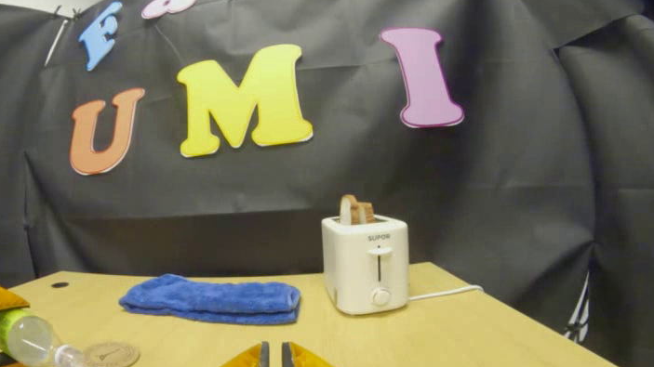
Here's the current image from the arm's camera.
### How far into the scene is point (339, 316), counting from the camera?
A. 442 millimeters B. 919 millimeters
A

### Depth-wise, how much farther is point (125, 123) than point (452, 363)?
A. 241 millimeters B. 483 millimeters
B

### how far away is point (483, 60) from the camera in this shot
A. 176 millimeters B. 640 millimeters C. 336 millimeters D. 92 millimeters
B

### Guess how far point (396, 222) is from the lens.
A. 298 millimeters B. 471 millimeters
B

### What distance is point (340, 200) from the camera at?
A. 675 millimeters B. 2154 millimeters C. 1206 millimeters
A

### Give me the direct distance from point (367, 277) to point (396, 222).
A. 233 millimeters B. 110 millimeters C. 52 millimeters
B

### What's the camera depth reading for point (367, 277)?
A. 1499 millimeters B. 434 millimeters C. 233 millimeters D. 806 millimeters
B

